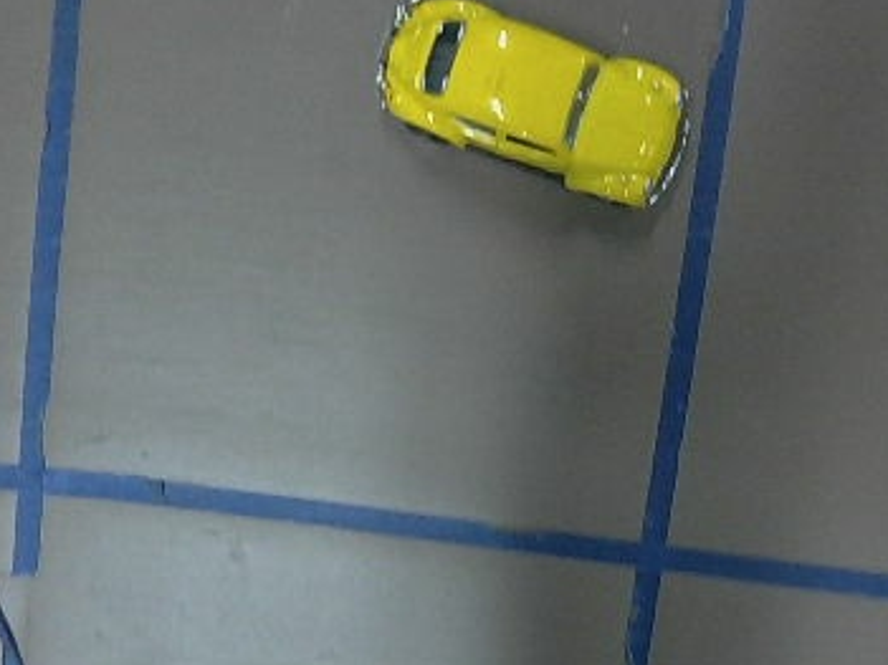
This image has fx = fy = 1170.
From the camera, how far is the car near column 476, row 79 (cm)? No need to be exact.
40 centimetres
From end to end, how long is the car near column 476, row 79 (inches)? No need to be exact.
4 inches
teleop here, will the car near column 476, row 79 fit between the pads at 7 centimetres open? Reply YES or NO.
YES
